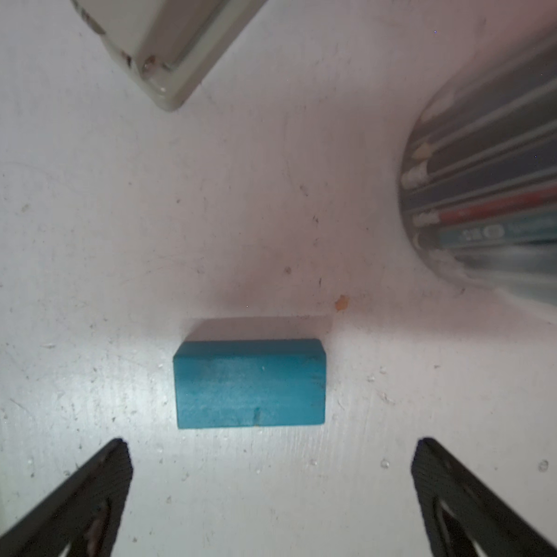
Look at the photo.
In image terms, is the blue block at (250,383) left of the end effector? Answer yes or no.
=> yes
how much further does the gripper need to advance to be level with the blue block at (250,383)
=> around 1.2in
